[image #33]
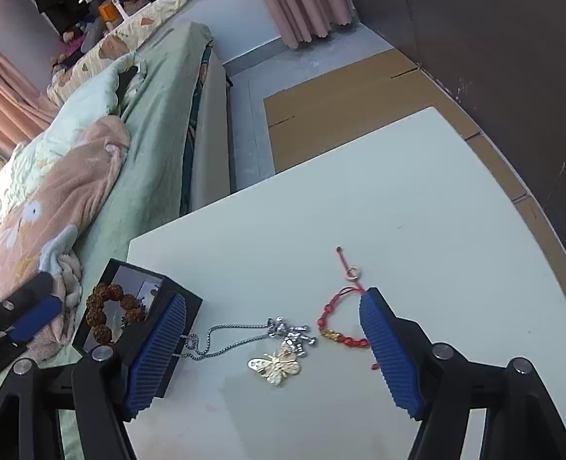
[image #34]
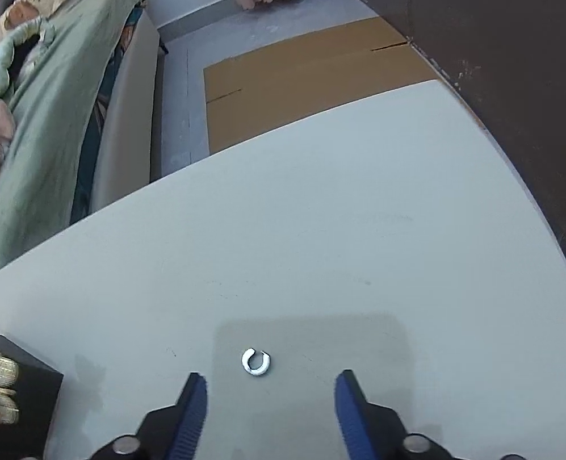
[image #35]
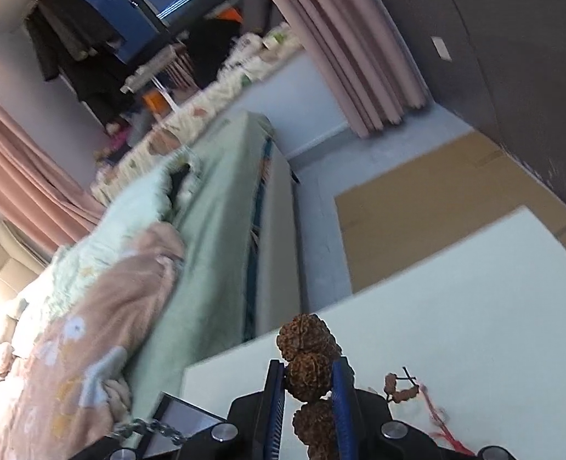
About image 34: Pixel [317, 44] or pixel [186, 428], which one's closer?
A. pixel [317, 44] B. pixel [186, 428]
B.
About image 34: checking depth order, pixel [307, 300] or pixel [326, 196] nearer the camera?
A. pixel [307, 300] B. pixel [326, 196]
A.
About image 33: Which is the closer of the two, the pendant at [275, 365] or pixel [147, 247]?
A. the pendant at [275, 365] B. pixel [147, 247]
A.
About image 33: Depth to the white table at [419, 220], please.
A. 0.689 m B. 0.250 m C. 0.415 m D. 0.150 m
B.
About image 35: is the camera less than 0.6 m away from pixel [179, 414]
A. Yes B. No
A.
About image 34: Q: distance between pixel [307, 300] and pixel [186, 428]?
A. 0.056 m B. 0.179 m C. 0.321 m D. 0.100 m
D.
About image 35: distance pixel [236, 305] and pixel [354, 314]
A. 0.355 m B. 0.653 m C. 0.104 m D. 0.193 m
A.
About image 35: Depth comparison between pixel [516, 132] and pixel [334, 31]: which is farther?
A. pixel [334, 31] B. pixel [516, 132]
A.
